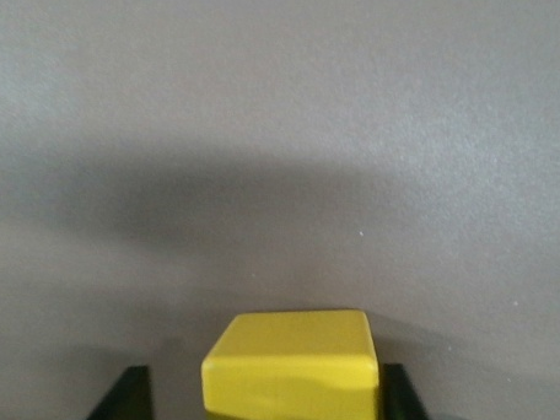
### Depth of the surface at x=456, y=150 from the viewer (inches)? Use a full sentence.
The z-distance from the camera to the surface at x=456, y=150 is 6.6 inches.

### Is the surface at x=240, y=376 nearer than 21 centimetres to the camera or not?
Yes.

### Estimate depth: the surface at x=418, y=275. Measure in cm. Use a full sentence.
Looking through the camera, the surface at x=418, y=275 is about 17.1 centimetres away.

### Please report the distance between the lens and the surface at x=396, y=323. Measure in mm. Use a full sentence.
Looking through the camera, the surface at x=396, y=323 is about 173 millimetres away.

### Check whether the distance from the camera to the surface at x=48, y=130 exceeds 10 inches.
No.

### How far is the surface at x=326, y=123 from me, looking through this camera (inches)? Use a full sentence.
The distance from the camera to the surface at x=326, y=123 is 6.8 inches.

